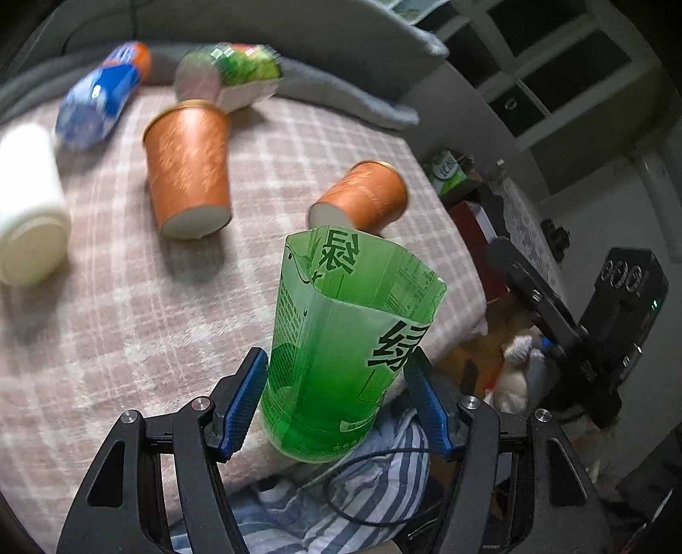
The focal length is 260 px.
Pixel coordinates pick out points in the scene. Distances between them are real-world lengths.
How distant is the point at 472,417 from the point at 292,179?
0.818 ft

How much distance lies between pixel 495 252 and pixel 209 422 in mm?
148

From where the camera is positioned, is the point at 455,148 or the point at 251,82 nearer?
the point at 251,82

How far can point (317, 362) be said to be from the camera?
0.09m

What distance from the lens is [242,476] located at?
0.13 metres

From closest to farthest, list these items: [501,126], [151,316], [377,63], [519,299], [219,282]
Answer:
[519,299], [151,316], [219,282], [377,63], [501,126]

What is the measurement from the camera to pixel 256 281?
0.19 meters

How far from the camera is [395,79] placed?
1.209 ft

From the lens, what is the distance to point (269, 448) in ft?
0.48

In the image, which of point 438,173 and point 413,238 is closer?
point 413,238

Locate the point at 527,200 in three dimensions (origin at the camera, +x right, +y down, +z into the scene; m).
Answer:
(0.958, -0.413, 1.012)

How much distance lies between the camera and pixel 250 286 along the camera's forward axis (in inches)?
7.26

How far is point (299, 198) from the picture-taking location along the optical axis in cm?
24.4

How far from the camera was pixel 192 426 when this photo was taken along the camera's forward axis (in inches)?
2.42

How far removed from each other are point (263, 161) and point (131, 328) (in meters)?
0.20

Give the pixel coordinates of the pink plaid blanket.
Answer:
(107, 320)

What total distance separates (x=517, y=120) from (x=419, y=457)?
226.3 cm

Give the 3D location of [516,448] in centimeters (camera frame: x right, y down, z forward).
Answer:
(6.0, 5.5, 5.9)
